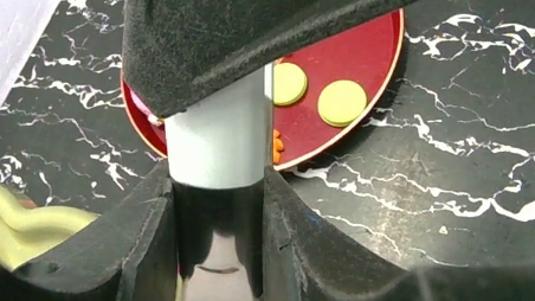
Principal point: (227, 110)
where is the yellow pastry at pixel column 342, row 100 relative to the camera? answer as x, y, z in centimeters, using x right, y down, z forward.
(10.7, -1.0, 47.4)
